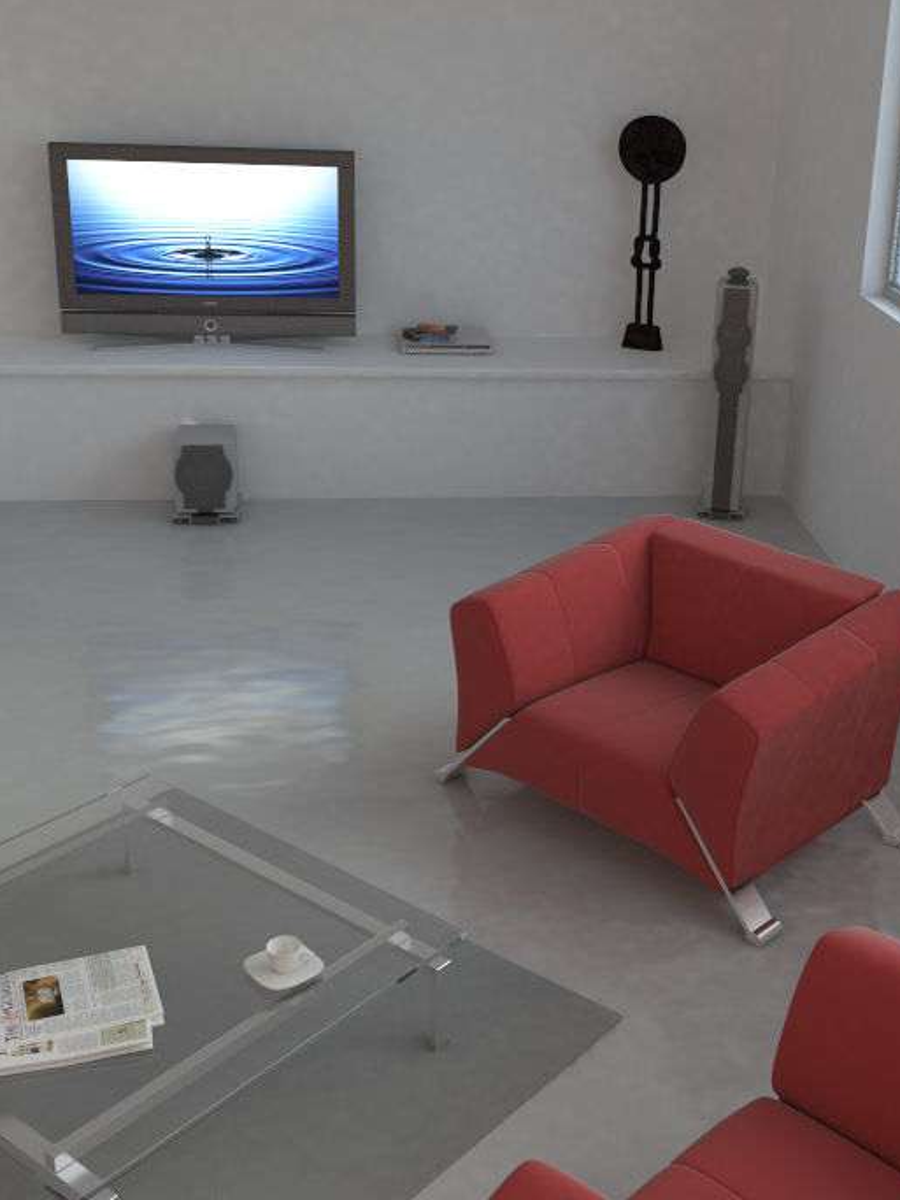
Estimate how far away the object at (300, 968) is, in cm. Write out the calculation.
Endpoints: (252, 980), (314, 953)
Physical size ≈ 15.2 cm
Size in the image = √((314 - 252)² + (980 - 953)²) = 68 px
Focal length ≈ 1560 px
Distance = focal length × physical size / size in the image = 1560 × 15.2 / 68 = 348.7 cm
